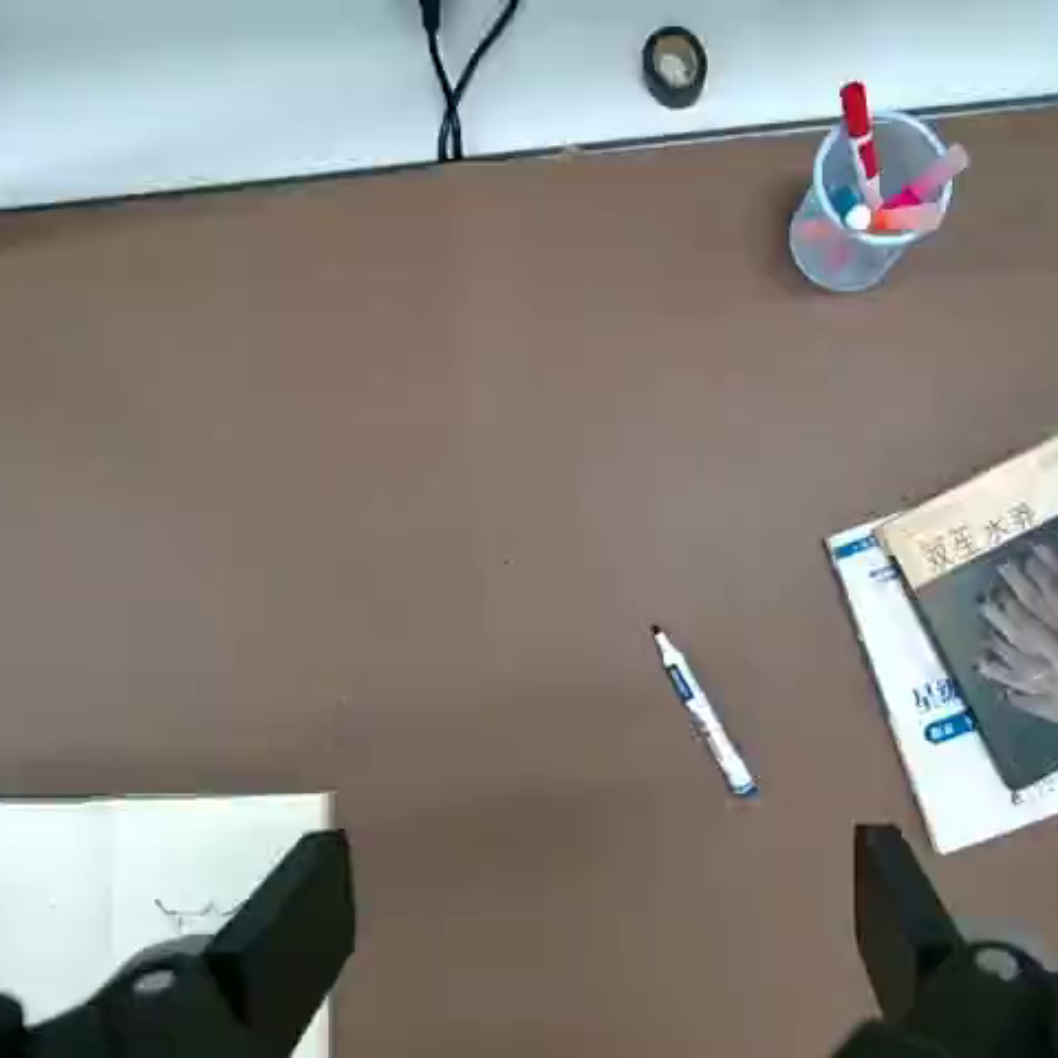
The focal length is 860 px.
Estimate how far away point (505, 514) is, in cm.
62.3
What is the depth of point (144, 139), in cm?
64.0
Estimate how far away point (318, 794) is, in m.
0.600
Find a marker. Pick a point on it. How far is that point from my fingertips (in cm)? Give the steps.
Where the fingertips would meet: at (610, 831), depth ≈ 15.6 cm
Marker: at (739, 781), depth ≈ 60.3 cm
Ahead = object depth - fingertip depth = 60.3 - 15.6 = 44.7 cm
Right of the fingertips ≈ 6.6 cm
Down from the fingertips ≈ 12.1 cm
Total distance = √(ahead² + right² + down²) = √(44.7² + 6.6² + 12.1²) = 46.8 cm
